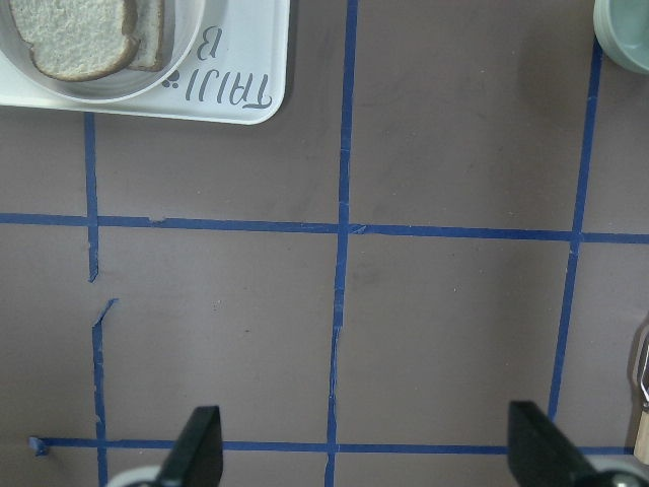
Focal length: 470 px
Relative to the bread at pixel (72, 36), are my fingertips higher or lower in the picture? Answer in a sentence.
The fingertips are lower in the picture.
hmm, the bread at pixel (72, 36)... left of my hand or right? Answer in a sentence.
To grasp the bread at pixel (72, 36), the jaws have to slide left.
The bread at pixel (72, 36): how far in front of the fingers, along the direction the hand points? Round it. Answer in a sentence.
The gripper's remaining advance to be level with the bread at pixel (72, 36) is 0.26 m.
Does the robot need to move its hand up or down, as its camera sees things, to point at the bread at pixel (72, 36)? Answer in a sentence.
Aiming the end effector at the bread at pixel (72, 36) requires, in the camera image, a move up.
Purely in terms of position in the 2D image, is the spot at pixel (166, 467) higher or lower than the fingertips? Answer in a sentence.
In the 2D image, the spot at pixel (166, 467) appears lower than the fingertips.
